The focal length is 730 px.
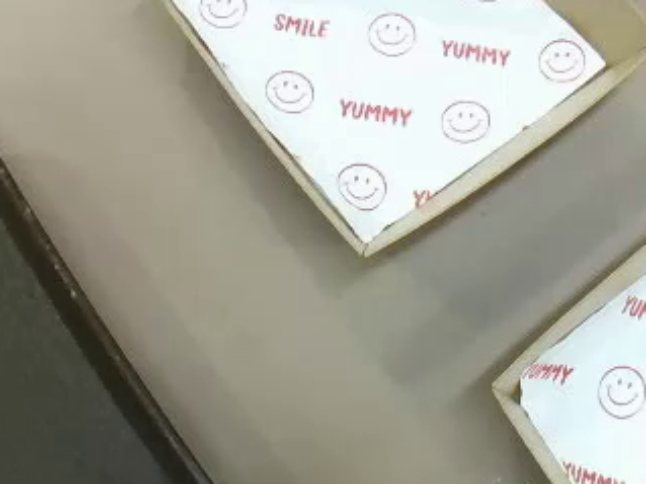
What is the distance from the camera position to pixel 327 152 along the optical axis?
10.22 inches

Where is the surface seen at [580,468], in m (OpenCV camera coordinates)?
(0.087, 0.075, 0.228)

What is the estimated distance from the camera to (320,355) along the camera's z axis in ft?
0.802

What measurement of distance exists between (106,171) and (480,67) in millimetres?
144

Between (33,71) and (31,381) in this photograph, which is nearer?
(31,381)

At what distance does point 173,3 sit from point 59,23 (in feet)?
0.211

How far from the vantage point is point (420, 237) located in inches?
9.90

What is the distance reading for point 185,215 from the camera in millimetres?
259

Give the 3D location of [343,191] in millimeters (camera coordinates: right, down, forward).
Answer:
(7, -18, 256)

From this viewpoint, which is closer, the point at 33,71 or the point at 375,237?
the point at 375,237

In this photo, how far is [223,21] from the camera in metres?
0.269

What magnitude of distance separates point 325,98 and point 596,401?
5.67 inches

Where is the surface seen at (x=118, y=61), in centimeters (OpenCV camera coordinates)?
(-8.0, -7.1, 27.5)

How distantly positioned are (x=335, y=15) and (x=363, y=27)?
0.012 metres

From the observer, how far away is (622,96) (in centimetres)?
25.8

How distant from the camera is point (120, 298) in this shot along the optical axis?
0.253 m

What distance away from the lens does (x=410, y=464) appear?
0.235 metres

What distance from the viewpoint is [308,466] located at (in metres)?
0.236

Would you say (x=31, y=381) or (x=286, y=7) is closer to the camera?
(x=31, y=381)

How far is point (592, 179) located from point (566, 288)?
0.136 feet

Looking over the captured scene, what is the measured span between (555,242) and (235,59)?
134 millimetres
